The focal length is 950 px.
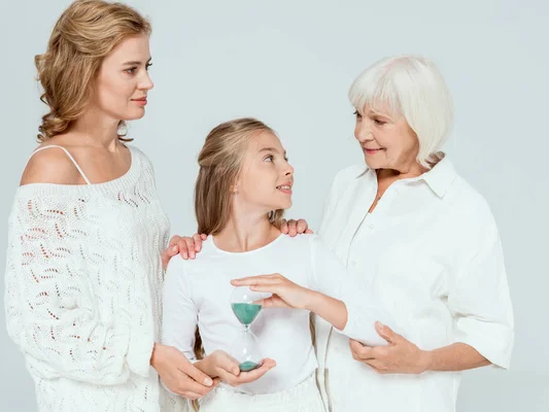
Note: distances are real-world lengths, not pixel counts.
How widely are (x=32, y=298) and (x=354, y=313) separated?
104 cm

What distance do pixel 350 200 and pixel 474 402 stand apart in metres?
2.65

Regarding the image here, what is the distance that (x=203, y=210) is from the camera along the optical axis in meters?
3.42

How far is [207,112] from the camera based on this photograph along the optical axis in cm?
586

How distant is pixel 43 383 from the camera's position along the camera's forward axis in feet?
10.2

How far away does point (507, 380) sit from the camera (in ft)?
19.6

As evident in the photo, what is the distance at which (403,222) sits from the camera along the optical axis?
3310 millimetres

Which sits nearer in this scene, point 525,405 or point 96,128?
point 96,128

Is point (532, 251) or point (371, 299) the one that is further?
point (532, 251)

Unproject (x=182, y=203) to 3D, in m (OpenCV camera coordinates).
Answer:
(-0.57, -0.02, 5.83)

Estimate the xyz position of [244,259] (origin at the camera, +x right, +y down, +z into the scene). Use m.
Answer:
(-0.10, 0.18, 3.27)

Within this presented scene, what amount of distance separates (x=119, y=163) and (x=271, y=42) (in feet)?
9.21

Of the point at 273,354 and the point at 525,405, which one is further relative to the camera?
the point at 525,405

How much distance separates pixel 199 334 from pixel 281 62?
3.00 meters

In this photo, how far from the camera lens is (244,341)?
2950 millimetres

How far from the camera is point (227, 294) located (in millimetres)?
3211

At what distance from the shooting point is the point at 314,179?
19.0 ft

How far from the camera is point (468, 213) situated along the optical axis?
3.23m

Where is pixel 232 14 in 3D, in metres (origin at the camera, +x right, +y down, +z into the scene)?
(-0.27, -1.22, 6.03)

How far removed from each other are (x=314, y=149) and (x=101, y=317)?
2.95 metres

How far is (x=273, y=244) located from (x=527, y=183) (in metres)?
3.33
